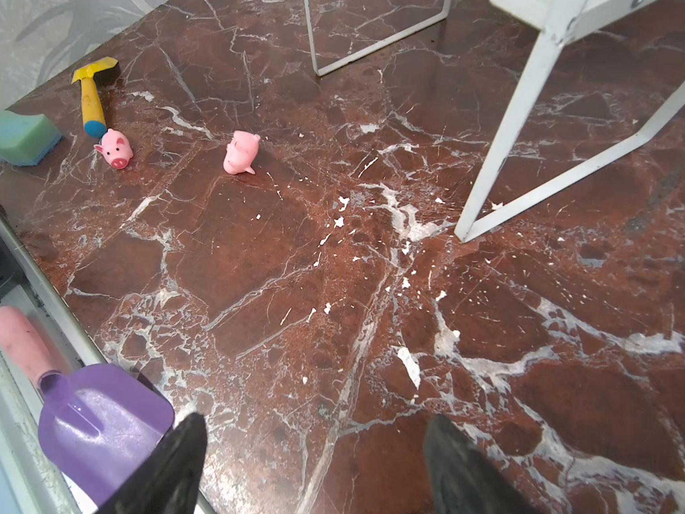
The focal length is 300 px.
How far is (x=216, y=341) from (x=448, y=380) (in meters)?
0.181

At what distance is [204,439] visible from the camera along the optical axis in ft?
0.291

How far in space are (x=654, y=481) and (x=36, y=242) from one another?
1.810 ft

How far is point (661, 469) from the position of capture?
0.196 metres

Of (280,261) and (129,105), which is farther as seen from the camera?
(129,105)

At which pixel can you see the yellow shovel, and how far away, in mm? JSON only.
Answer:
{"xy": [91, 97], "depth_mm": 386}

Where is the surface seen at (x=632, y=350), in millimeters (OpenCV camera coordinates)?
(195, 59, 227)

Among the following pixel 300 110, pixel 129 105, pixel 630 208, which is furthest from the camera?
pixel 129 105

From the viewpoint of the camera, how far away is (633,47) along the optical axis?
0.372 meters

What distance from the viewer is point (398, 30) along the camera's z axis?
43.4cm

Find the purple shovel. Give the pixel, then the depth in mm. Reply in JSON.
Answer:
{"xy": [103, 420], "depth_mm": 198}

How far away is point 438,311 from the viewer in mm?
245

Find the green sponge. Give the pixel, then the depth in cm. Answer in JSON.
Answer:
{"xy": [11, 137], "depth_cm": 34.6}

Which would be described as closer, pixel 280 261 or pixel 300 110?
pixel 280 261

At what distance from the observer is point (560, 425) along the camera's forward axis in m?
0.208

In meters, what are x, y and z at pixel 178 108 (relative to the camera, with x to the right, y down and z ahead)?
(-0.230, -0.194, 0.395)

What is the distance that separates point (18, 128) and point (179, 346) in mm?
387

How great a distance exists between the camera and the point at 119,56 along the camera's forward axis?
0.479 metres

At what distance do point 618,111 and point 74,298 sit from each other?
567 millimetres

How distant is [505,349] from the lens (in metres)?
0.230
